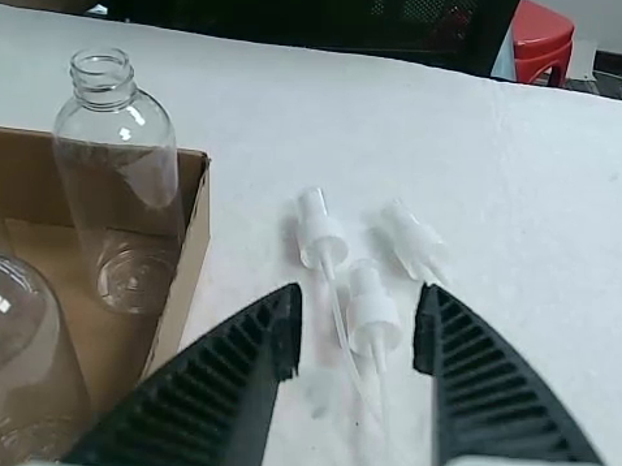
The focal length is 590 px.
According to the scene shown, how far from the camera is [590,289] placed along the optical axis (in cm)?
32.5

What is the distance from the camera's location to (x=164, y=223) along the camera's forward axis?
24.7 centimetres

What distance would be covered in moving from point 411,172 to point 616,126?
192mm

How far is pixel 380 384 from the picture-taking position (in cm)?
26.5

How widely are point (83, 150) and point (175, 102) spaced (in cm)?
21.0

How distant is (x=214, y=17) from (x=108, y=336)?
0.51 m

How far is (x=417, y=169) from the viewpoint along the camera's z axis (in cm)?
38.9

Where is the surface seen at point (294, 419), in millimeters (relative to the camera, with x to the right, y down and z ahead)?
(-7, 78, 250)

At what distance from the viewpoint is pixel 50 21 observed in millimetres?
489

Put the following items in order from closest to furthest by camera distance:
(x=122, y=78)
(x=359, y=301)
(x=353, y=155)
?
(x=122, y=78)
(x=359, y=301)
(x=353, y=155)

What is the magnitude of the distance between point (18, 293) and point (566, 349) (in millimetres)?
244

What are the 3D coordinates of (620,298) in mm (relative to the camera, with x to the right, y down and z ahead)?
(168, 36, 322)

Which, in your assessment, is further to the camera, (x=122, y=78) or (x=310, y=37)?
(x=310, y=37)

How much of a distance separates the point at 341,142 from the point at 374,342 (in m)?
0.17

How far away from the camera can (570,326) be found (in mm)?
304

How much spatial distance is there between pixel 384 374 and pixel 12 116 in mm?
288

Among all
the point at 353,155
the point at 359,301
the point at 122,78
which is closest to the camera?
the point at 122,78

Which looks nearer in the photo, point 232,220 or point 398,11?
point 232,220

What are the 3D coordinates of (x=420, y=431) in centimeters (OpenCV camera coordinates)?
(4.6, 8.4, 25.3)

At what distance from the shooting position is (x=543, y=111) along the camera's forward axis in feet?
1.53

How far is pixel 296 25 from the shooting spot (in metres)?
0.67

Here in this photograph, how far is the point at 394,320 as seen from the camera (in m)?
0.27
